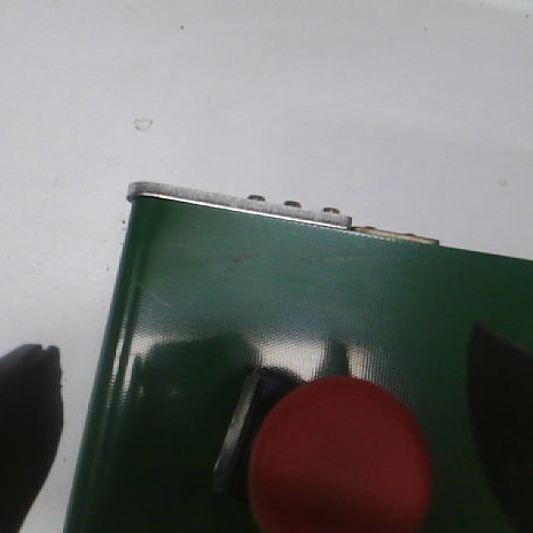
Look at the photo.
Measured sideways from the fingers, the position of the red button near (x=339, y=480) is 1.6 centimeters right.
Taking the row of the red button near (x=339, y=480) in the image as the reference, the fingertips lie above it.
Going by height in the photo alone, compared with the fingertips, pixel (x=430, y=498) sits lower.
